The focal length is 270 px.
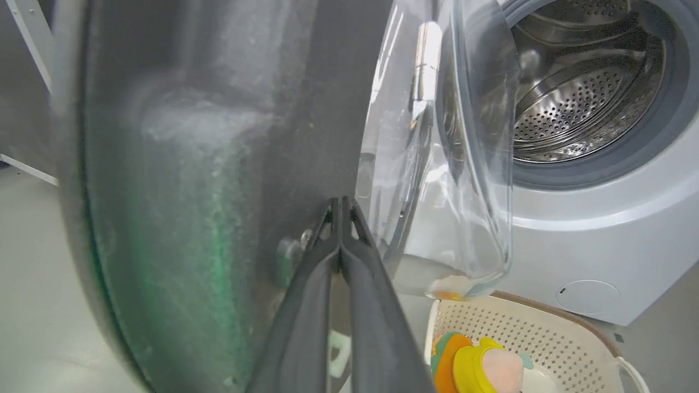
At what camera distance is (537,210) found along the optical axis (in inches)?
19.50

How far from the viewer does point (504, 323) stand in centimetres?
50.3

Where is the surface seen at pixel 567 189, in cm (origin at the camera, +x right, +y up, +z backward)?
(39.9, 0.1, -45.9)

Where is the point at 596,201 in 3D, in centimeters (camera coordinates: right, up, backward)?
(44.4, -2.0, -44.6)

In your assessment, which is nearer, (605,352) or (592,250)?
(605,352)

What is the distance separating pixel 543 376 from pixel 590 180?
37.8 cm

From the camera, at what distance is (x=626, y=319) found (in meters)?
0.525

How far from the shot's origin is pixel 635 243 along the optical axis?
0.439 meters

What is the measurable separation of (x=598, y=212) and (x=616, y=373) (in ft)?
0.861

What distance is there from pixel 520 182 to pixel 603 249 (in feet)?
0.654

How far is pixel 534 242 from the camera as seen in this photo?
520 millimetres

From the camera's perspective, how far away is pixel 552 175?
0.463 meters

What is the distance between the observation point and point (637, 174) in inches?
15.85

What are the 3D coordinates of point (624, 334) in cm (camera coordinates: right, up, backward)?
(60.1, -31.1, -52.4)

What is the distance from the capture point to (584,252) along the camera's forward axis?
1.602 ft

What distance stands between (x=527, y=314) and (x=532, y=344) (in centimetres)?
7.7

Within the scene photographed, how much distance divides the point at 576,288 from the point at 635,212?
20.5 centimetres

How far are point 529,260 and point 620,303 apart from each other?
20.3 cm

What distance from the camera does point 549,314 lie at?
457 millimetres
